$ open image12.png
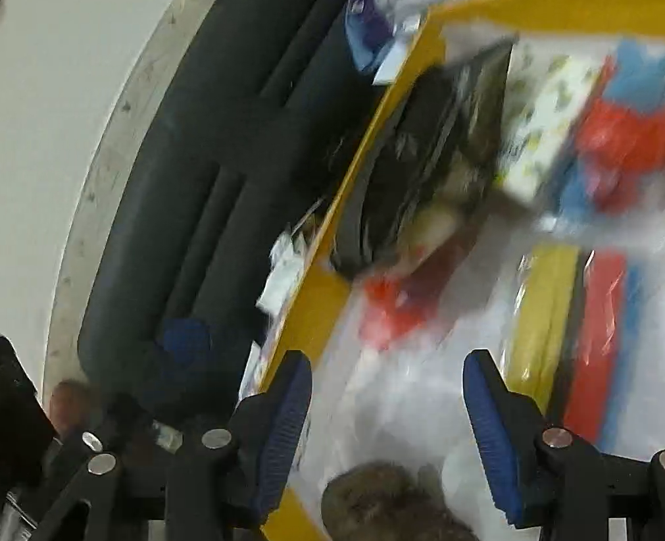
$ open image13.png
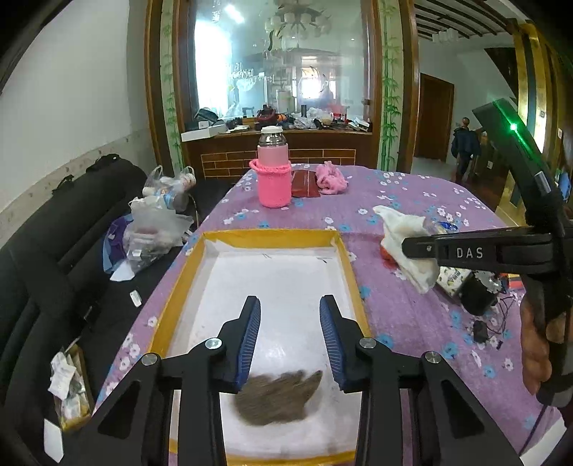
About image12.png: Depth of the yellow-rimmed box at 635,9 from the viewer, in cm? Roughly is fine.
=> 11 cm
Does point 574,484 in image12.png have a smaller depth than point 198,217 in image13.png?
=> yes
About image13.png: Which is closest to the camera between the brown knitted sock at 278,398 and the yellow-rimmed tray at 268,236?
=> the brown knitted sock
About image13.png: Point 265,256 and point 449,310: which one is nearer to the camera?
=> point 449,310
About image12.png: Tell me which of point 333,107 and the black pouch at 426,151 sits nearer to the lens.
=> the black pouch at 426,151
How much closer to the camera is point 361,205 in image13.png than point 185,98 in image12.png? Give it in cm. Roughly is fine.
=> 42 cm
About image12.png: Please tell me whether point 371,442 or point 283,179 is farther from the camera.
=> point 283,179
